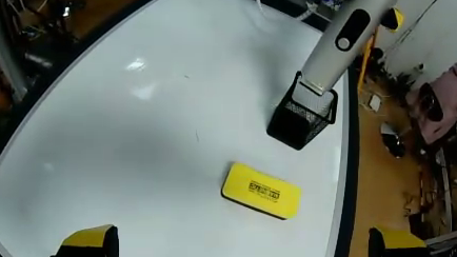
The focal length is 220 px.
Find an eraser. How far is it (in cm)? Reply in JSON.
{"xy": [261, 192], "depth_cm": 30.0}
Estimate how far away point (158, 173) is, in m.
0.296
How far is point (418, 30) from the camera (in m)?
1.714
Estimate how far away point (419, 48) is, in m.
1.876
